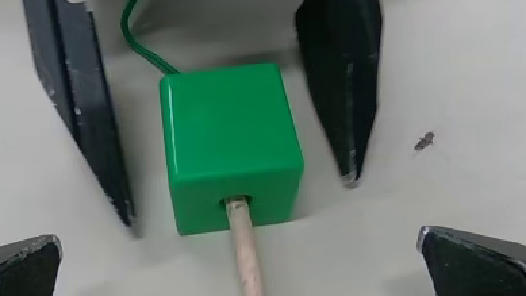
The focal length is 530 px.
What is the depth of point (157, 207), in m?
0.136
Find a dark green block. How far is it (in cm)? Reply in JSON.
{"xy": [231, 146], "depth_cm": 11.2}
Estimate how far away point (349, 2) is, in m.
0.127
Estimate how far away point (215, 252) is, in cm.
13.0
